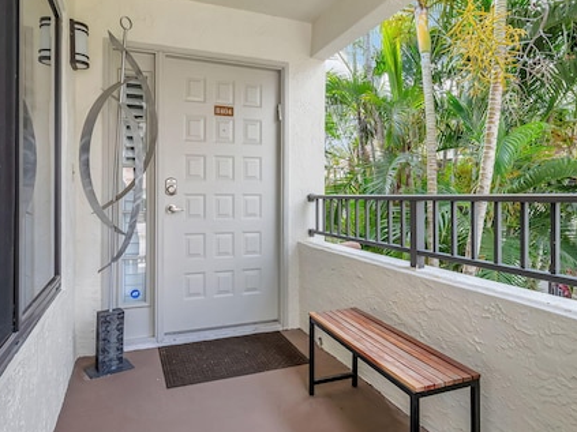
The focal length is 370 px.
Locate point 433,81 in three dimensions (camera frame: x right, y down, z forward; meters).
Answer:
(1.39, -1.30, 3.53)

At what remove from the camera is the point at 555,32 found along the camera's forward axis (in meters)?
3.16

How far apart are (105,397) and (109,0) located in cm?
250

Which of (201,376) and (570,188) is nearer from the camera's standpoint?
(201,376)

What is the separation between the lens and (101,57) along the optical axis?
2.49 meters

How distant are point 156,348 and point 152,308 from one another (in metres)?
0.27

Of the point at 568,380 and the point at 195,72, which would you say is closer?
the point at 568,380

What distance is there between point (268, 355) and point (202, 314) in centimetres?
62

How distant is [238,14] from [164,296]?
2.20 meters

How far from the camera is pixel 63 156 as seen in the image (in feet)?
6.64

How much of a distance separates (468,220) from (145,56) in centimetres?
281

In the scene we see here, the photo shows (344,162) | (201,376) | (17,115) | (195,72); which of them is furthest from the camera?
(344,162)

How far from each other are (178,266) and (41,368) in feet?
4.24

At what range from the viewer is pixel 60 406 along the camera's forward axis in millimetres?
1934

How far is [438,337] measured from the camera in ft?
5.58

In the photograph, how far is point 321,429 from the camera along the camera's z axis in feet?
5.96

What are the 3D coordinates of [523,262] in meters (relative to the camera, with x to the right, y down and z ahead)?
(0.91, 0.18, 1.47)

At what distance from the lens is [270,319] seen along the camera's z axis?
3083 millimetres

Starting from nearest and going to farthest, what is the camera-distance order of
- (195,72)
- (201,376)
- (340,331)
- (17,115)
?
1. (17,115)
2. (340,331)
3. (201,376)
4. (195,72)

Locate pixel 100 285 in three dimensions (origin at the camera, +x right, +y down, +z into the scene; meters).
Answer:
(-1.27, 0.46, 2.56)

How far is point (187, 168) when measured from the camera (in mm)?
2778

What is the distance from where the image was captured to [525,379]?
4.45ft

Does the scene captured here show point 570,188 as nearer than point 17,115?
No
